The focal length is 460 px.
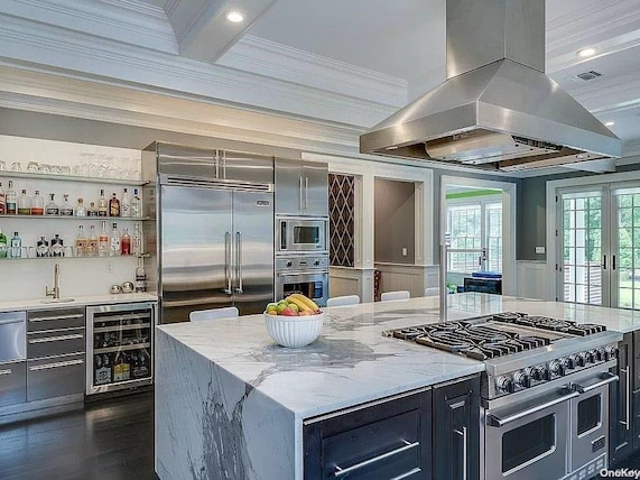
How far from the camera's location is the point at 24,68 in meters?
3.11

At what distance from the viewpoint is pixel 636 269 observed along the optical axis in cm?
680

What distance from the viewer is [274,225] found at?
4.93 m

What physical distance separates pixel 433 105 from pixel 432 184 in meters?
5.00

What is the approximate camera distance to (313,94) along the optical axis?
4.32 meters

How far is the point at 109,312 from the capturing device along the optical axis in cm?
403

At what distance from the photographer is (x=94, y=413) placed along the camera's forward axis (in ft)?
12.2

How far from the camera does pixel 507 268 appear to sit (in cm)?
826

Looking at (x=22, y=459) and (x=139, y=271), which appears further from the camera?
(x=139, y=271)

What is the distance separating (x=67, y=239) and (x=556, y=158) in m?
4.15

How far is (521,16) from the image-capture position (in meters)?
2.33

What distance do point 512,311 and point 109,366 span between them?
3415 mm

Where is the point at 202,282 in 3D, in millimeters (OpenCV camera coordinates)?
(-1141, 407, 4421)

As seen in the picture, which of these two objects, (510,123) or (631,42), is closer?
(510,123)

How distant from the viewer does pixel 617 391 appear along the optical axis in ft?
8.86

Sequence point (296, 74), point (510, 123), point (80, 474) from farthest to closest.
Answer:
point (296, 74), point (80, 474), point (510, 123)

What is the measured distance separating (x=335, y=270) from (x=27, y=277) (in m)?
4.16

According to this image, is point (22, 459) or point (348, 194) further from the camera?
point (348, 194)

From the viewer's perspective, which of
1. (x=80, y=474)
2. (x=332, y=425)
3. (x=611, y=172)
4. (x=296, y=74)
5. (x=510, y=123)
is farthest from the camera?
(x=611, y=172)

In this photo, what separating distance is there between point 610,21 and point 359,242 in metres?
3.91

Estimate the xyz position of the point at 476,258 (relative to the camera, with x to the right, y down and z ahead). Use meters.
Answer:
(3.60, 0.42, 10.53)

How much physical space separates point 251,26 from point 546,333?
98.6 inches

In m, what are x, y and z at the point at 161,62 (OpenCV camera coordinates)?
(-1.18, -1.33, 3.40)
